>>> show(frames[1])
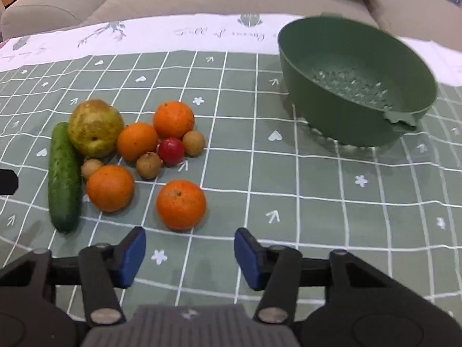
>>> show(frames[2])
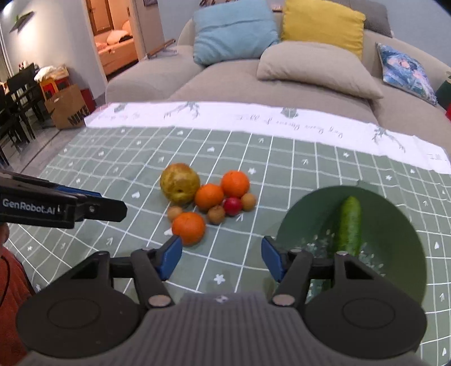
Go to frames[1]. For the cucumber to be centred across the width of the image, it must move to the right.
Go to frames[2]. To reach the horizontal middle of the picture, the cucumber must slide left.
